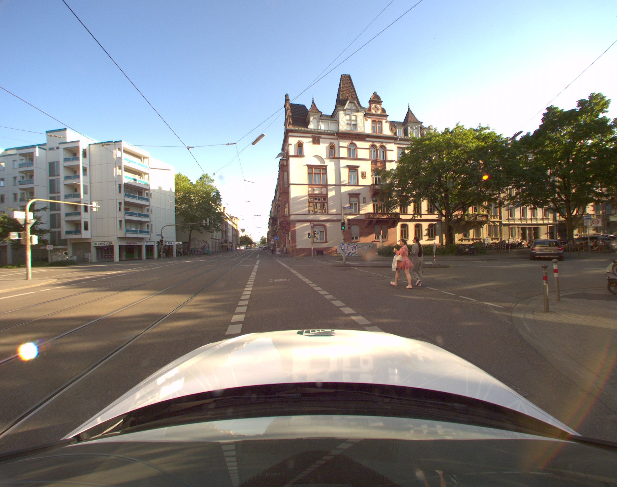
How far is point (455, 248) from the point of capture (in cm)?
2348

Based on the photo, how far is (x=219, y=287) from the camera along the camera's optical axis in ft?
28.8

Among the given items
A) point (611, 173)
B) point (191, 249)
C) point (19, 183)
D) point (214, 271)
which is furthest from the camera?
point (191, 249)

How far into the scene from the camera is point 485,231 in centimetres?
3762

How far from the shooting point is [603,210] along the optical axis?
43.6m

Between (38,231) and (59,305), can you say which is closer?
(59,305)

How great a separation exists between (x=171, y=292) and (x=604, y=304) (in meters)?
11.9

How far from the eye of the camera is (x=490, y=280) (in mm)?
9141

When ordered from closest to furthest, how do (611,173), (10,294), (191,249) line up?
1. (10,294)
2. (611,173)
3. (191,249)

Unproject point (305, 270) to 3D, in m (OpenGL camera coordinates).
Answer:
(-0.46, -1.66, -13.90)

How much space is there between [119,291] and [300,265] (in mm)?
10738

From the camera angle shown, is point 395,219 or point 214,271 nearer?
point 214,271

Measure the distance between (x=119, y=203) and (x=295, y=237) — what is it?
28.8 metres

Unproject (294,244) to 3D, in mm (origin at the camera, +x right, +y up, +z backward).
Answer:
(-2499, -246, -30763)

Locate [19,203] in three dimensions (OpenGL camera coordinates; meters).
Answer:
(-46.97, 6.10, -36.97)

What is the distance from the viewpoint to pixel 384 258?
77.4ft

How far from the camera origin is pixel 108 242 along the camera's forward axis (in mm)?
35253

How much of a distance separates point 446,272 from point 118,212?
143ft

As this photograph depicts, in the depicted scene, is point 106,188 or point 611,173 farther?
point 106,188

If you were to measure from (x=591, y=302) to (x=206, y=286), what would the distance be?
453 inches

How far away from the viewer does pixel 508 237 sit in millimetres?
38604

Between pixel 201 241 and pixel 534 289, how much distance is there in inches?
2576

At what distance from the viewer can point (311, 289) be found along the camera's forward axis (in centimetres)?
766
